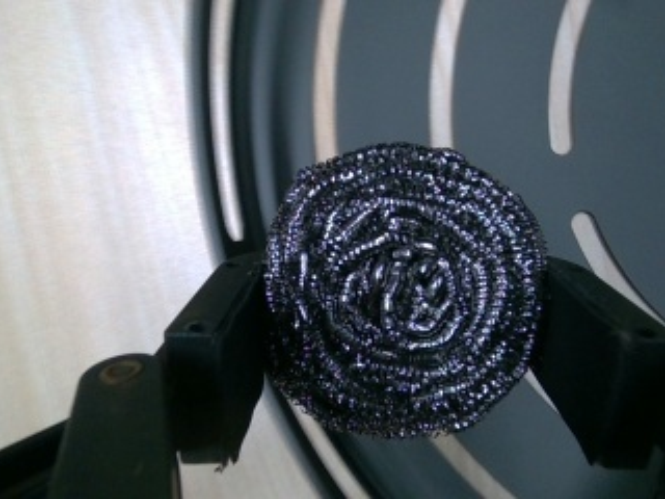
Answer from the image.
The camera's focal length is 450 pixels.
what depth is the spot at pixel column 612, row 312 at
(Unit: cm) ~6.8 cm
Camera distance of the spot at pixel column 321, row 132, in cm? ~15.9 cm
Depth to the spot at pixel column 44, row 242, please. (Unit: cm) ~17.2 cm
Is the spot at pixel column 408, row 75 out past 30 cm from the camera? no
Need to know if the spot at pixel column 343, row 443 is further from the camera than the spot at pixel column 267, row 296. yes
